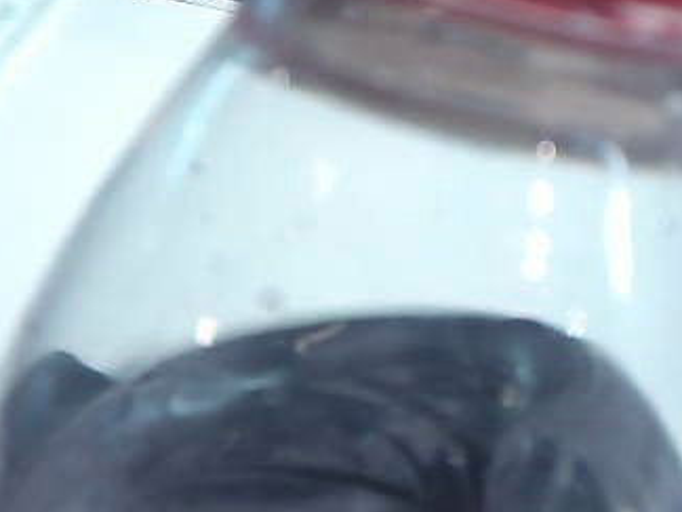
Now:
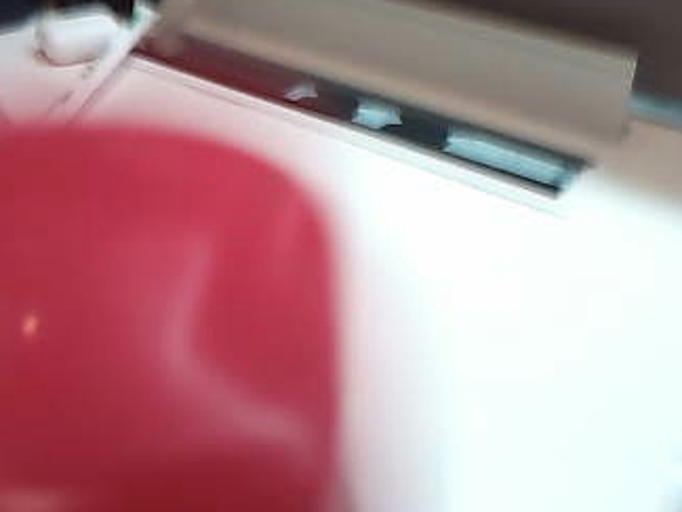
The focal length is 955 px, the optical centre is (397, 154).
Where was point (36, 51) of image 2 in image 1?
out of view
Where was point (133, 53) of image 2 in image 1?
out of view
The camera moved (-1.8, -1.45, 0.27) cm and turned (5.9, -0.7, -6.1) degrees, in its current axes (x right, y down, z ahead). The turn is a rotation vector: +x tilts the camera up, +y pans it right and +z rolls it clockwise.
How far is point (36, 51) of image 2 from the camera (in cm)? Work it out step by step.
In image 1: out of view, so can't triangulate
Estimated depth: about 67.8 cm
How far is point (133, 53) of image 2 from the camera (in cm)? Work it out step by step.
In image 1: out of view, so can't triangulate
Estimated depth: about 69.4 cm
